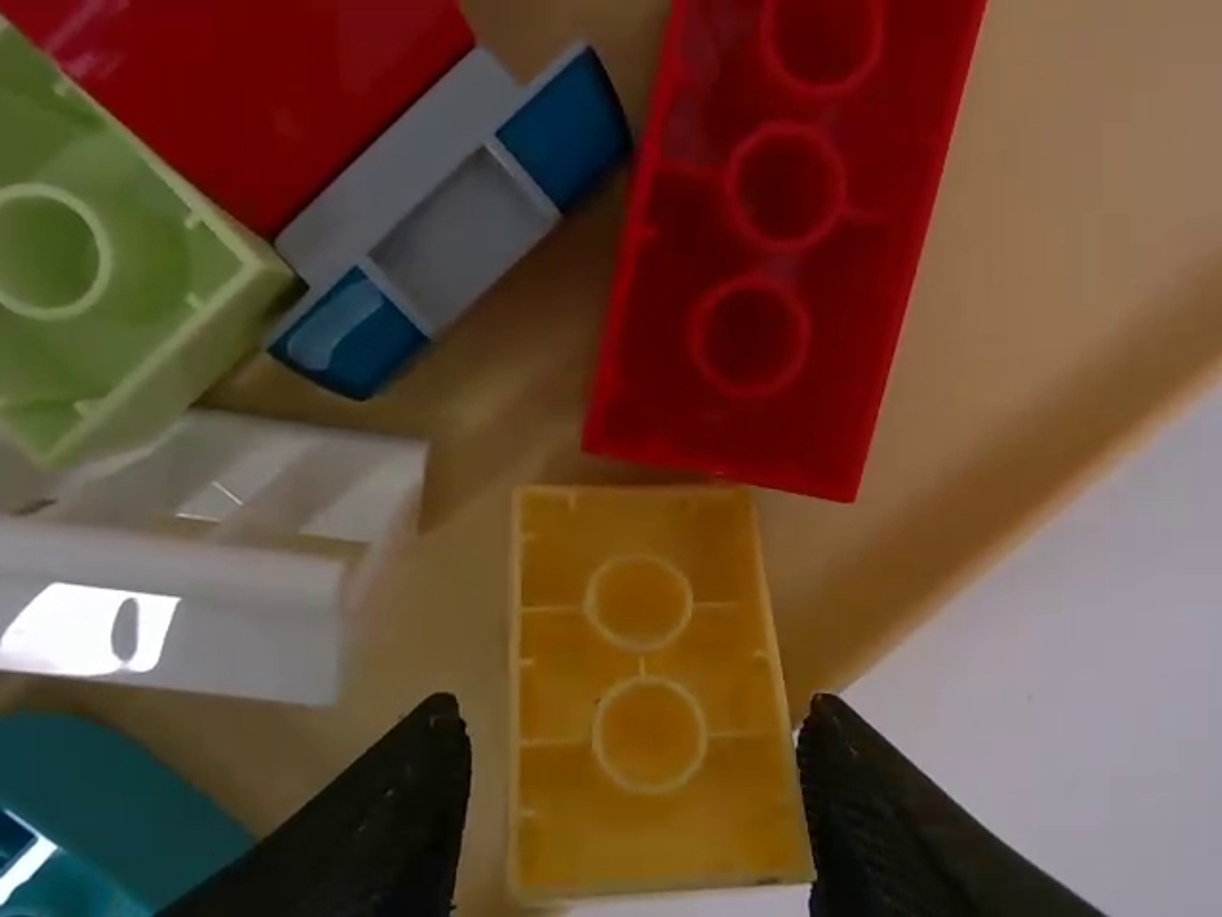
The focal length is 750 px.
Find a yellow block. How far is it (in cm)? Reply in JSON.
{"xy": [650, 671], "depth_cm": 8.6}
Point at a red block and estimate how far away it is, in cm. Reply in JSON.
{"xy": [783, 230], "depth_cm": 8.2}
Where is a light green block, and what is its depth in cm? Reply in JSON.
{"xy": [113, 268], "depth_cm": 7.5}
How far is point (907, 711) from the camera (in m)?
0.120
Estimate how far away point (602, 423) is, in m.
0.083
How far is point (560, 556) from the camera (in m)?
0.094
